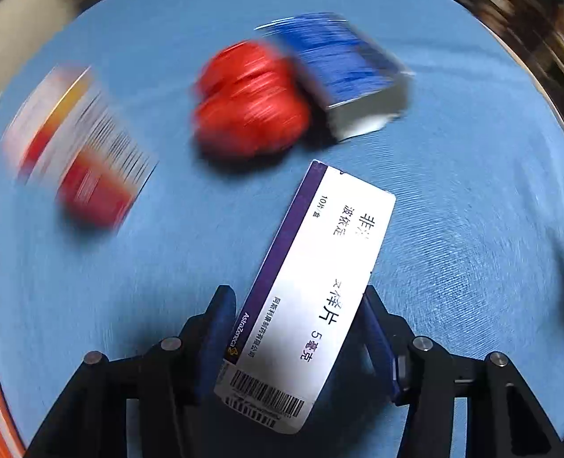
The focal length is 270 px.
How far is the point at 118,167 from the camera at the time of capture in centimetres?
12.9

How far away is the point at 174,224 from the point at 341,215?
8.8cm

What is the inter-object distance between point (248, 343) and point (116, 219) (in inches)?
4.06

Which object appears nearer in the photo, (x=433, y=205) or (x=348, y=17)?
(x=433, y=205)

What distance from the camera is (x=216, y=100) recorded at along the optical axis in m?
0.12

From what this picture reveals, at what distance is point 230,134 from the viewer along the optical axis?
0.403 ft

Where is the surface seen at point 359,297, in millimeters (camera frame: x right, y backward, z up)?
(32, -109, -29)

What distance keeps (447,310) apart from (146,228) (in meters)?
0.17

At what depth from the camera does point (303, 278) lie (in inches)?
4.50

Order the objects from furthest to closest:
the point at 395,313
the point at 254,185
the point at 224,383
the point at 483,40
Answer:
the point at 483,40 > the point at 254,185 > the point at 395,313 > the point at 224,383

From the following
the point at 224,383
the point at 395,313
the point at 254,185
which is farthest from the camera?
the point at 254,185

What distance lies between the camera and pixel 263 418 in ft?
0.31

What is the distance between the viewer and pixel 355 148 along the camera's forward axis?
0.15 m

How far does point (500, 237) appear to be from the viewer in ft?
0.43

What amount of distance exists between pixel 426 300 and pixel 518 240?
8.5 cm

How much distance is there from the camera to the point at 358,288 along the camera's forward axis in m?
0.11

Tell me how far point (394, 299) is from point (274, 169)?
9.3 cm

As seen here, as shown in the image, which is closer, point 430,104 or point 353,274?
point 353,274

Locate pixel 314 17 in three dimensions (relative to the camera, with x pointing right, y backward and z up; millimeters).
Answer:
(20, -142, 141)

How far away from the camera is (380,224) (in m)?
0.12

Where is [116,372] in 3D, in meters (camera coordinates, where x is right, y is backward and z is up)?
(-0.051, -0.064, -0.044)

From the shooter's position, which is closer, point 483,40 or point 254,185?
point 254,185
